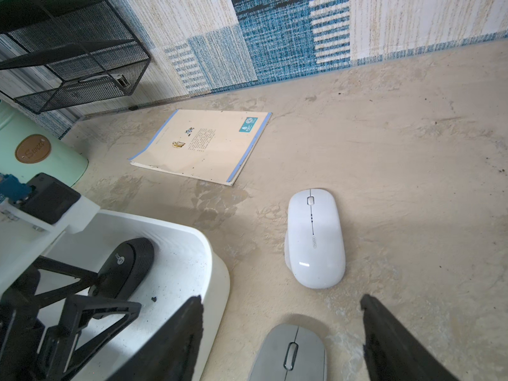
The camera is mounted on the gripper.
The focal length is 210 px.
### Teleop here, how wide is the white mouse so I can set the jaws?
roughly 6.2 centimetres

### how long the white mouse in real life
It's 10.9 centimetres long.

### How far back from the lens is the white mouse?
I'd say 22.8 centimetres.

